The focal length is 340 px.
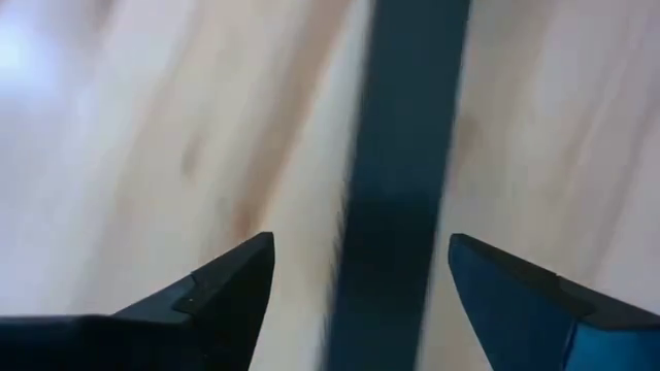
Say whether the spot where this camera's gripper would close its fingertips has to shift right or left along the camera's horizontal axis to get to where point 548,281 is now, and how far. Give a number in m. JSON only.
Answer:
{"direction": "right", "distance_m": 0.037}

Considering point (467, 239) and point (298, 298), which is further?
point (298, 298)

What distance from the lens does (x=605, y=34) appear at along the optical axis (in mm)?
254

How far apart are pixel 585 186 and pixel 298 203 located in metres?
0.226

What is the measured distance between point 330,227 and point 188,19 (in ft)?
0.609

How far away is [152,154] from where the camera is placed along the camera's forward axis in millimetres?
247

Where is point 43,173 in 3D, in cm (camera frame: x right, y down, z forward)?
(-21.5, -1.1, 24.5)

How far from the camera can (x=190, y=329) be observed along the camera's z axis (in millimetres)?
56

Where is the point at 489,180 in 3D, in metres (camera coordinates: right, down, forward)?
(0.122, -0.006, 0.259)

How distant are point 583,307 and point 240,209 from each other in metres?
0.225

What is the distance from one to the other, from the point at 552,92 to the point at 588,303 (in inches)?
9.78

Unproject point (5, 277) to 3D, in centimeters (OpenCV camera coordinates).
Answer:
(-24.7, 6.7, 25.0)

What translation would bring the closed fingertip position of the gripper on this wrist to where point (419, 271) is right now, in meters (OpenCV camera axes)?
(0.033, 0.023, 0.059)

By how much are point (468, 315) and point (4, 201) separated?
1.055 feet

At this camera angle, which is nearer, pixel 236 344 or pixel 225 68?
pixel 236 344

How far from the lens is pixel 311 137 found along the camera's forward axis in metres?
0.251

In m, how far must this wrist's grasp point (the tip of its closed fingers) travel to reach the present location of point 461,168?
0.176

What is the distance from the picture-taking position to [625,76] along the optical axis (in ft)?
0.842

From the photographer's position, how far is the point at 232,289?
7.3 cm

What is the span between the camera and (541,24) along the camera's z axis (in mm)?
252

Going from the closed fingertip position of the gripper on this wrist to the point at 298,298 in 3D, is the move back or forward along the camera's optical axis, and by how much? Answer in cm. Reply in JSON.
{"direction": "forward", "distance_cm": 15.1}

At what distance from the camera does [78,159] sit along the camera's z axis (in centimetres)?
24.5

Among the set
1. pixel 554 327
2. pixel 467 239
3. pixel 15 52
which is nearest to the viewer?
pixel 554 327

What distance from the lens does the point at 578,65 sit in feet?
0.837

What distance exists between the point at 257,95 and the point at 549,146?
8.98 inches

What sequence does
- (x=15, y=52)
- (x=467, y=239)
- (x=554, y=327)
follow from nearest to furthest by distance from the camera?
(x=554, y=327)
(x=467, y=239)
(x=15, y=52)

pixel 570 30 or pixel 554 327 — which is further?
pixel 570 30
